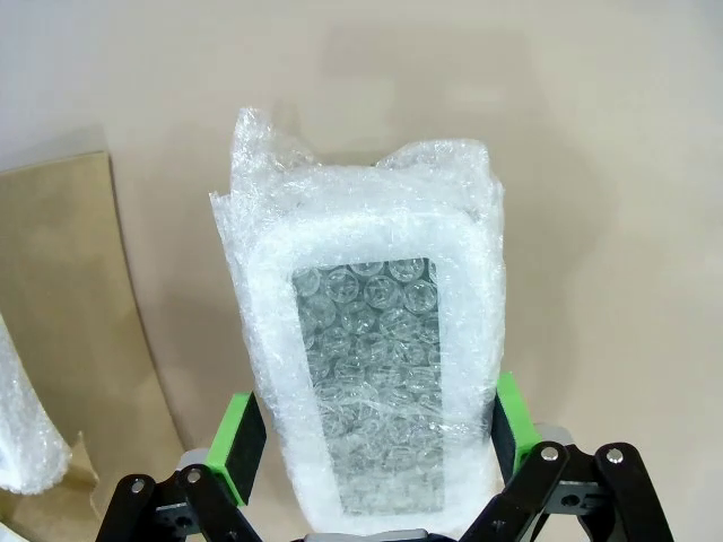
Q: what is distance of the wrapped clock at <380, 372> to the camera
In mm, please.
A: 121 millimetres
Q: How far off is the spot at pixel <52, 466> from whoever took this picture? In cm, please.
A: 19 centimetres
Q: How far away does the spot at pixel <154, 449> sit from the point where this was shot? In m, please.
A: 0.19 metres
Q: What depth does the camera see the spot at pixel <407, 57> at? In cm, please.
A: 14 centimetres
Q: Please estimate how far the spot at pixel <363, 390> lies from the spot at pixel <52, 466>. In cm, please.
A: 23 centimetres
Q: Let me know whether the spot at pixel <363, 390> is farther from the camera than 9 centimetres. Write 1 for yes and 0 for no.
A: 1
